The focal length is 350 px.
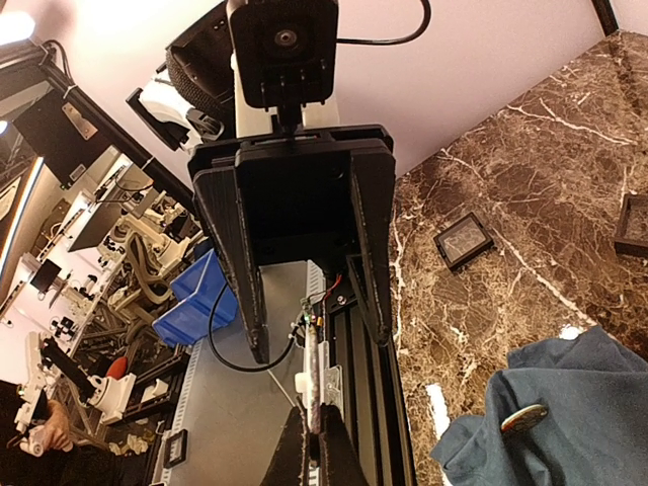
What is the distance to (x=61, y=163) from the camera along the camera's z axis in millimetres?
675

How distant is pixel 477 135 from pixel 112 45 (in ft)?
2.405

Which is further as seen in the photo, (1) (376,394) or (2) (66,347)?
(2) (66,347)

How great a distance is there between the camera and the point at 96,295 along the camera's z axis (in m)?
2.998

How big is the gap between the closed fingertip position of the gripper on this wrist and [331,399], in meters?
0.357

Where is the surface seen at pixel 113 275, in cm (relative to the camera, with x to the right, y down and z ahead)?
(-203.5, 32.4, 310.7)

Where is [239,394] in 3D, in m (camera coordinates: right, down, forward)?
(-0.131, 0.261, 0.555)

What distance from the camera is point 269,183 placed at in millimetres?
146

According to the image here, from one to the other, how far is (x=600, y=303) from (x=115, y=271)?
12.247 ft

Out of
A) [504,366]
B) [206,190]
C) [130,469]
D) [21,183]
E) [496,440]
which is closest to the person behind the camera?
[206,190]

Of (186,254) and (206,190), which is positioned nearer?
(206,190)

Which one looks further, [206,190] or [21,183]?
[21,183]

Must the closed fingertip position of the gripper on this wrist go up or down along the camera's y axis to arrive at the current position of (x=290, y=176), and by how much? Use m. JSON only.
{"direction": "up", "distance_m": 0.080}

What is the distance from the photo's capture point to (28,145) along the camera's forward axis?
599mm

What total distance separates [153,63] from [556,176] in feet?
2.350

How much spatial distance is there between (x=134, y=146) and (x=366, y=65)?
1.651ft

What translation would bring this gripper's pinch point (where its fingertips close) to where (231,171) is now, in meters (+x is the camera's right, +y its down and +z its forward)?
(-0.036, -0.083, 0.049)

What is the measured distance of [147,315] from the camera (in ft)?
7.815

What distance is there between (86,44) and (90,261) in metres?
3.656

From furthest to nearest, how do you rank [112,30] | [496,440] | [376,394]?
[112,30] → [376,394] → [496,440]

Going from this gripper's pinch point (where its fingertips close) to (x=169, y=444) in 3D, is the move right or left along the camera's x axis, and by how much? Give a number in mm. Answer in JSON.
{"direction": "left", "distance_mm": 292}

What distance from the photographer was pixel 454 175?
550 mm

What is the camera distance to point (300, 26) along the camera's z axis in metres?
0.108

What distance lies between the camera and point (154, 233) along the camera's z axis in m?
1.274

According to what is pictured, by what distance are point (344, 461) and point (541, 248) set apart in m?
0.386

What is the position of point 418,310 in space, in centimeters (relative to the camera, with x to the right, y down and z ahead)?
(13.3, 8.5, 42.7)

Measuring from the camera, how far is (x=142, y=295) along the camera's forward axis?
232.5cm
